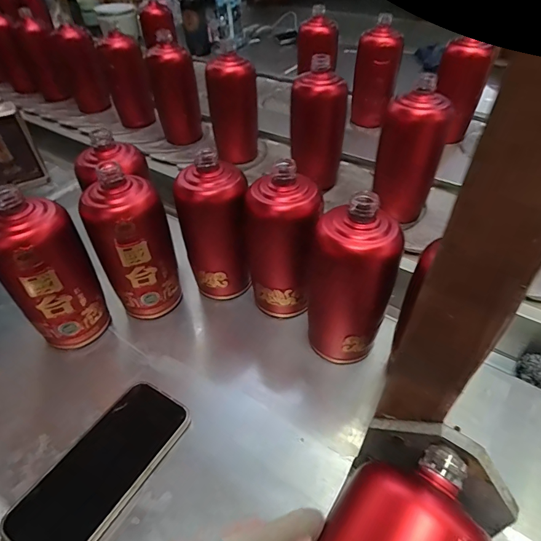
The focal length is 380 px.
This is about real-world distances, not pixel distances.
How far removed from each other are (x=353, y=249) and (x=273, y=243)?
108 millimetres

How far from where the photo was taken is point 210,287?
0.473 metres

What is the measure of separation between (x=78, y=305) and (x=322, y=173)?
15.71 inches

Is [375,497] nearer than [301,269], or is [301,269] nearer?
[375,497]

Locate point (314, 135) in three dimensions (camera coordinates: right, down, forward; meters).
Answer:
(0.066, -0.202, 0.562)

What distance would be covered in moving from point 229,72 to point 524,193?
56.8 centimetres

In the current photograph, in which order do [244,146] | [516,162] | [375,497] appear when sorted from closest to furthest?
[516,162] < [375,497] < [244,146]

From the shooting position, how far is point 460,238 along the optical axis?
0.163m

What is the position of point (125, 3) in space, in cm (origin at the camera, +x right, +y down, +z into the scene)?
(-54.1, -99.2, 140.1)

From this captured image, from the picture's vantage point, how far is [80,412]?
1.263 ft

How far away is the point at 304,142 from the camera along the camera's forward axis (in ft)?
1.858

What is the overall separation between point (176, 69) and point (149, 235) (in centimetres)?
42.7

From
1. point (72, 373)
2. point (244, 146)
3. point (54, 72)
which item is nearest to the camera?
point (72, 373)

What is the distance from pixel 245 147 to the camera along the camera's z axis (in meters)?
0.681

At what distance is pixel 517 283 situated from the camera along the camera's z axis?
0.158 metres

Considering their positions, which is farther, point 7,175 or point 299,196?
point 7,175

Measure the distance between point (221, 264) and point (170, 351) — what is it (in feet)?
0.389

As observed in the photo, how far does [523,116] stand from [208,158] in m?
0.319

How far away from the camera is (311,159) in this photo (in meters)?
0.582

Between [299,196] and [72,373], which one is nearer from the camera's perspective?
[299,196]

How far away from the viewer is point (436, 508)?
8.06 inches

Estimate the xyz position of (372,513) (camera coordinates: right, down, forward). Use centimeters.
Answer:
(5.7, 13.4, 20.8)

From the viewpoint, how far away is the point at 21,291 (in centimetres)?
36.2
